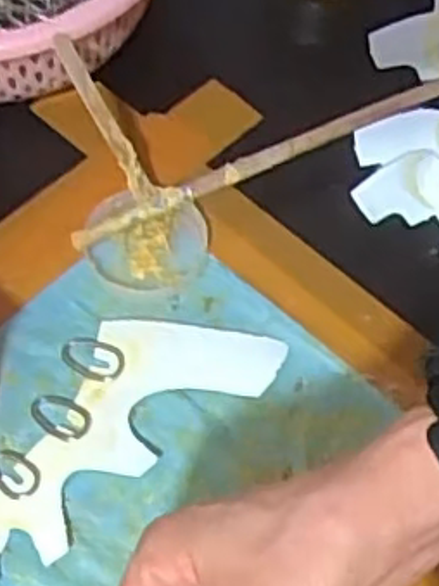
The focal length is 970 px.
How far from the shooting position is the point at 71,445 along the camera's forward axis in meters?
0.473

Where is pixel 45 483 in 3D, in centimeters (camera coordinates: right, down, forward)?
(-8.4, 9.3, 46.4)

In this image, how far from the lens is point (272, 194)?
21.72 inches

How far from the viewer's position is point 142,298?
0.512m

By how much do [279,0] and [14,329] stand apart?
0.861 feet

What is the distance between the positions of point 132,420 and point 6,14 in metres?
0.240

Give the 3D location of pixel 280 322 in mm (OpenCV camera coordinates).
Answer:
(32, 16, 509)

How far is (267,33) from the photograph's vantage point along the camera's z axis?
1.981ft

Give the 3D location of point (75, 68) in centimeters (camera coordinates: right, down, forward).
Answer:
(-7.3, -11.2, 51.1)

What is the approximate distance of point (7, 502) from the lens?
0.461 metres

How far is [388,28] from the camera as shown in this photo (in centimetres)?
55.7

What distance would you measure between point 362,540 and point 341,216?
0.883 ft

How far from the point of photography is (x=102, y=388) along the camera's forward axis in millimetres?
490

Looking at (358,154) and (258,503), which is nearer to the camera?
(258,503)

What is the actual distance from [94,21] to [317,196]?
0.149 m

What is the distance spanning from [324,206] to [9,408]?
20.4 centimetres

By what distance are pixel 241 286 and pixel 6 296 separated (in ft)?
0.412

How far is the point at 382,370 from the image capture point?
49.8 centimetres

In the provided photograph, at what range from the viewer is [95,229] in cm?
51.4
